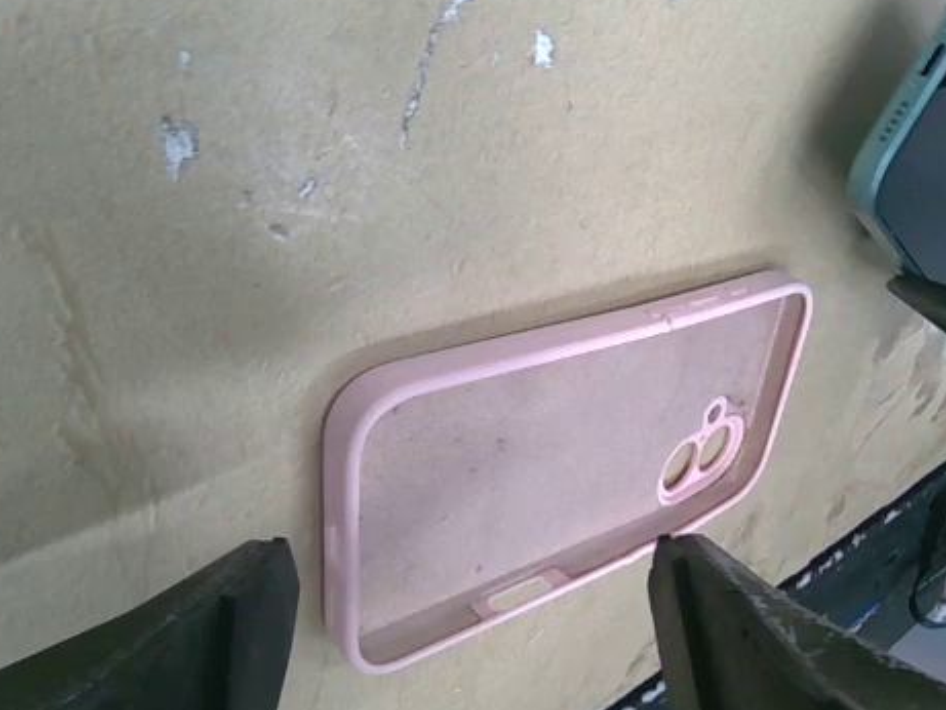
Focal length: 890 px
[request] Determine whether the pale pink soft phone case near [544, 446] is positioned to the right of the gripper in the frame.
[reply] yes
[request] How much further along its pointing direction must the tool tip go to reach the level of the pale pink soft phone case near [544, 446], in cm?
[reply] approximately 5.8 centimeters
